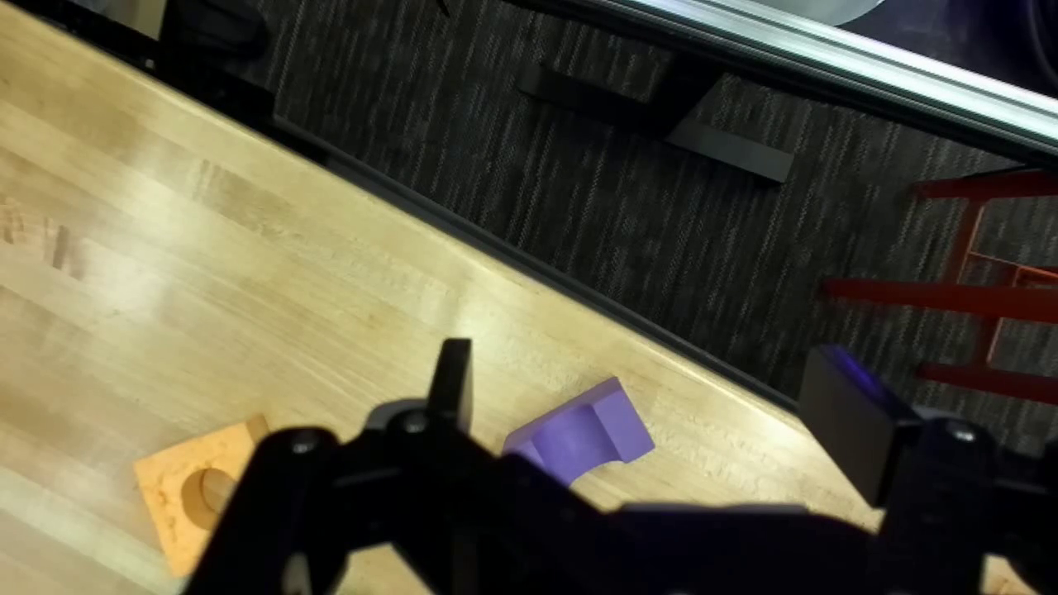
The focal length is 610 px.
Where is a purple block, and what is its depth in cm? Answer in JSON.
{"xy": [607, 417], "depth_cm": 32.8}
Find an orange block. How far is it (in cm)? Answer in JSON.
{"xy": [169, 487], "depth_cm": 36.2}
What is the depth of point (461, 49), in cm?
133.3
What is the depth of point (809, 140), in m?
1.313
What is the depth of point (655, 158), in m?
1.336
